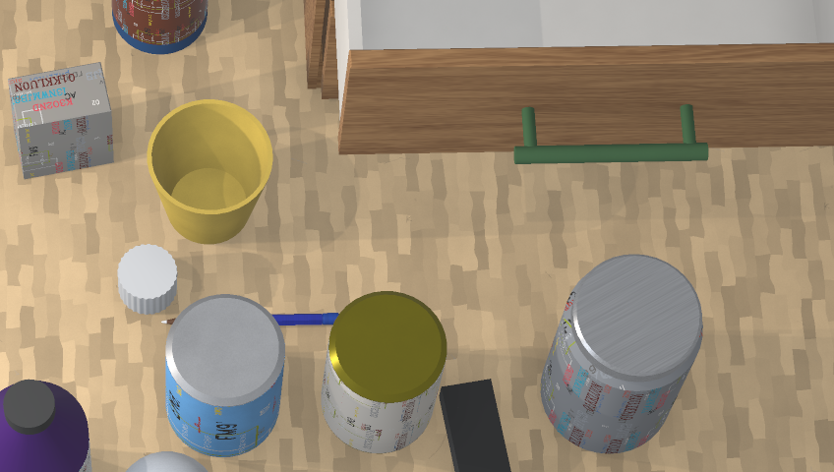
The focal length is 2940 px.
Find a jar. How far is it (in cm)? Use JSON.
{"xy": [622, 353], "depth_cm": 179.2}
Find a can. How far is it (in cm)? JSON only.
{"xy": [223, 375], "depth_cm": 180.9}
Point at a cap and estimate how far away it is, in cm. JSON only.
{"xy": [147, 278], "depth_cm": 191.6}
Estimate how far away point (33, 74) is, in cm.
190.4
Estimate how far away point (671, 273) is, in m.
1.814
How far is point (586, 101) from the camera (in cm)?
178.0
